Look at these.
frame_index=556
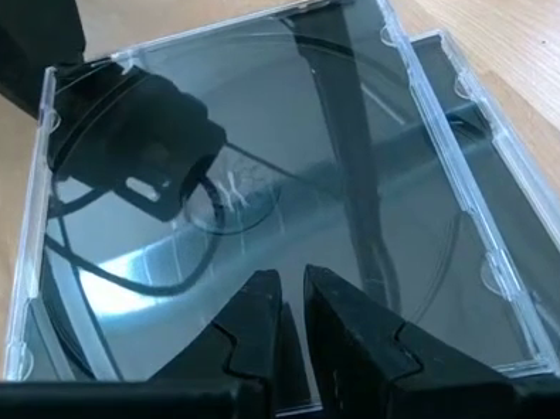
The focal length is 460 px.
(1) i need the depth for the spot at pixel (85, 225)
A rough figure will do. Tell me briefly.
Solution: Somewhere near 15 cm.
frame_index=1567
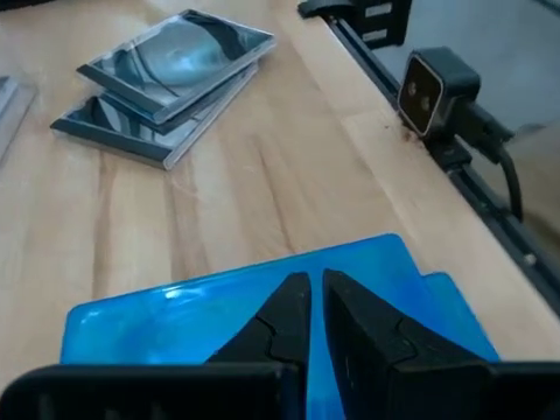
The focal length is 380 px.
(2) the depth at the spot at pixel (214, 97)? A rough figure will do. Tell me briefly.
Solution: Somewhere near 31 cm.
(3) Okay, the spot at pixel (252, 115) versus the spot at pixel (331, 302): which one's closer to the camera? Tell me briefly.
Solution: The spot at pixel (331, 302), it seems.
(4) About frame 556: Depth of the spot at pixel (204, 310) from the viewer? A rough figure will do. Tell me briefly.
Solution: About 14 cm from the camera.
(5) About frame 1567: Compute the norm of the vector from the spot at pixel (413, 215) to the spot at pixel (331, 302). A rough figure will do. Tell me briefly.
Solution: I'd say 15 cm.
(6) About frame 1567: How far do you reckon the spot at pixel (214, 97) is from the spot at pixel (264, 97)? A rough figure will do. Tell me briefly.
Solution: It's about 4 cm.
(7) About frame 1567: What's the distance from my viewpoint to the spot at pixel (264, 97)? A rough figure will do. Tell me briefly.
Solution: It's 32 cm away.
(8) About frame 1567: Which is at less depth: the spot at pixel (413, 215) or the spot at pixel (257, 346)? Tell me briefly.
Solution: Pretty sure it's the spot at pixel (257, 346).
